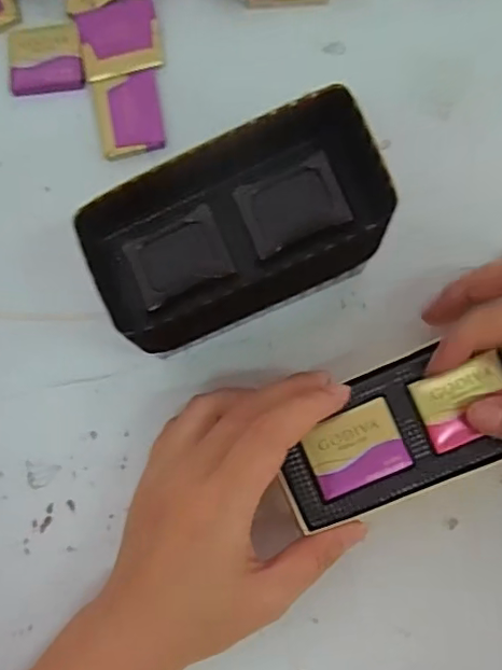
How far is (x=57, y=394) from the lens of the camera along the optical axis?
0.990 feet

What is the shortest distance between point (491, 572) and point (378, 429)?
89mm

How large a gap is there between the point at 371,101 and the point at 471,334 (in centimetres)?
13.8

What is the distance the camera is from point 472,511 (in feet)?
0.909

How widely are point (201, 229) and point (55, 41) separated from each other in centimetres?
15.1

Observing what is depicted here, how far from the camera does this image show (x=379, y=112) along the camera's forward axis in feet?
1.064

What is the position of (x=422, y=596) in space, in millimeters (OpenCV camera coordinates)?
(78, 119, 269)

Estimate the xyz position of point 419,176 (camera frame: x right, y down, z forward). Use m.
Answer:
(0.078, -0.072, 0.316)

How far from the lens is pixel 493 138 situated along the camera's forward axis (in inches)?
12.51

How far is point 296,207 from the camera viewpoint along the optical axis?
26.0 cm

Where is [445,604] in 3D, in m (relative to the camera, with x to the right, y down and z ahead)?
(0.088, 0.122, 0.268)

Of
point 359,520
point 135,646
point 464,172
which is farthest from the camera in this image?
point 464,172

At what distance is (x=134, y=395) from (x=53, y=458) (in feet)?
0.167

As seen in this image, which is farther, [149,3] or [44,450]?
[149,3]

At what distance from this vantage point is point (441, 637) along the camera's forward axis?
0.866 feet

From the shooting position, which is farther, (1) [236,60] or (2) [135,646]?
(1) [236,60]

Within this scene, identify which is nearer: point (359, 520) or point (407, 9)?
point (359, 520)

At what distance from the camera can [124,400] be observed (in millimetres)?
298

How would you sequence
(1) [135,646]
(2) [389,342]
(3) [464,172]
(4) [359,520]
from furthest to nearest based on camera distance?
(3) [464,172]
(2) [389,342]
(4) [359,520]
(1) [135,646]

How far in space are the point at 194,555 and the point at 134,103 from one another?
227mm

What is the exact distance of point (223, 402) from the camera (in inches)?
10.03

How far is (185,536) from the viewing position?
22.1cm
